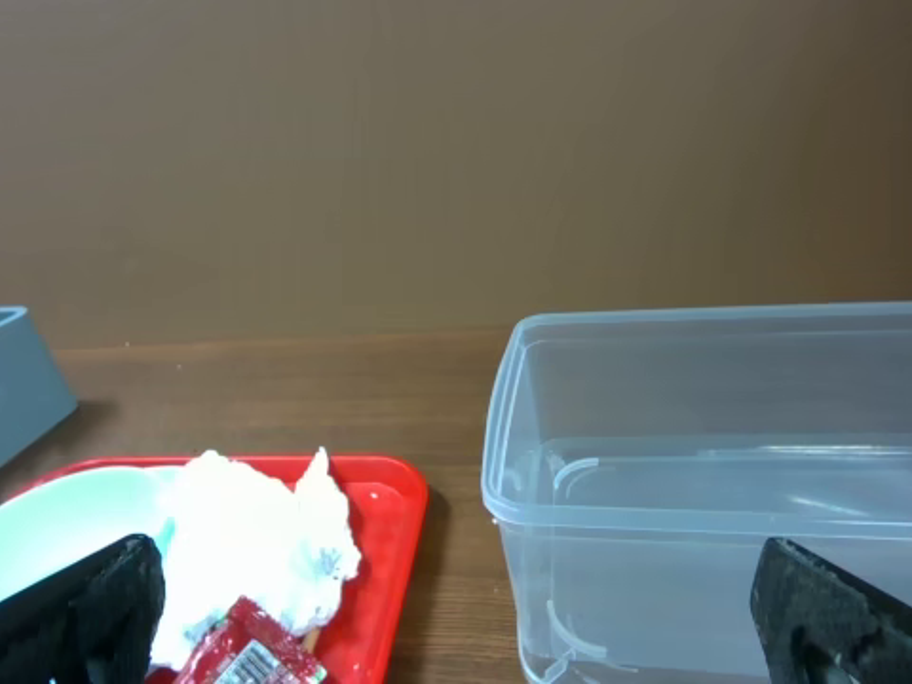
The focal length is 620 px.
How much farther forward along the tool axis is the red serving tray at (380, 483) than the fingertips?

approx. 262mm

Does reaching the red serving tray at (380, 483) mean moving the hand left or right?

left

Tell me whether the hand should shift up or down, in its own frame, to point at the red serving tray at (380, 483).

down

